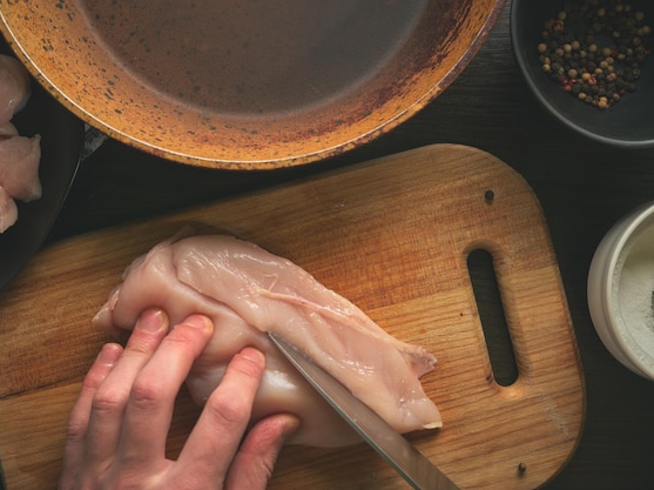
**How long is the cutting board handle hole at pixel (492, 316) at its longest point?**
8.5 centimeters or so.

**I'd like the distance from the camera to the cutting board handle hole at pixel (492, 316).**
About 66.6 centimeters.

